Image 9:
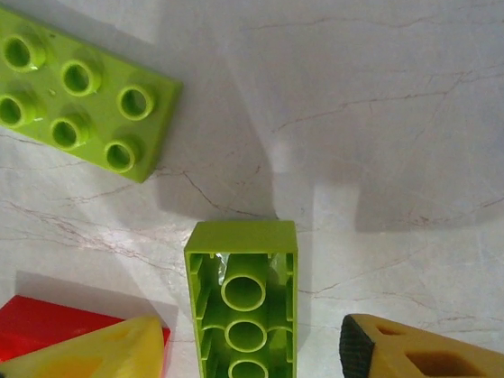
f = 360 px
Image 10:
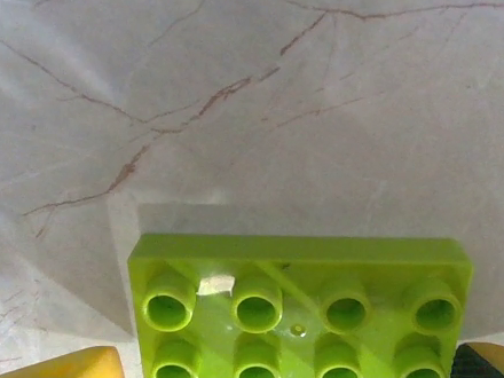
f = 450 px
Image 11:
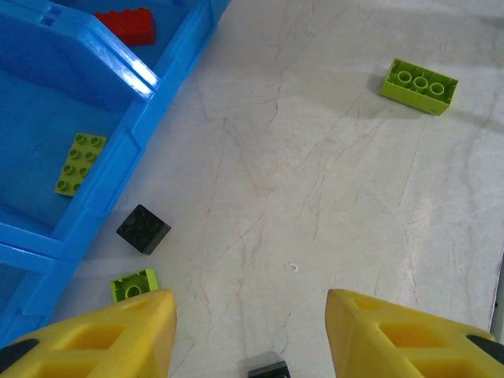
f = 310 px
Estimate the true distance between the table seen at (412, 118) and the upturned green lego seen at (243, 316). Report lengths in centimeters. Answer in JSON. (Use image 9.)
{"estimate_cm": 7.7}
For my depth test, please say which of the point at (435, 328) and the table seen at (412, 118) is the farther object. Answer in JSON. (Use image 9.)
{"estimate": "point at (435, 328)"}
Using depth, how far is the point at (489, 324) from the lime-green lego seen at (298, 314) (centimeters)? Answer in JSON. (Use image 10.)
{"estimate_cm": 4.5}
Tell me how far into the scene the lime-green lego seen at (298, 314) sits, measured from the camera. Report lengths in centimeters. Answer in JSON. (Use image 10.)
{"estimate_cm": 8.7}
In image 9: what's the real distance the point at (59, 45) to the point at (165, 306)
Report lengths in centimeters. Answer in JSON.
{"estimate_cm": 9.4}
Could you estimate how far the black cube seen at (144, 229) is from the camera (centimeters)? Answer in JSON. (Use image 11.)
{"estimate_cm": 26.5}
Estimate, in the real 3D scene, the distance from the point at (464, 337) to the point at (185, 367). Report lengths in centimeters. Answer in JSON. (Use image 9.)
{"estimate_cm": 10.8}
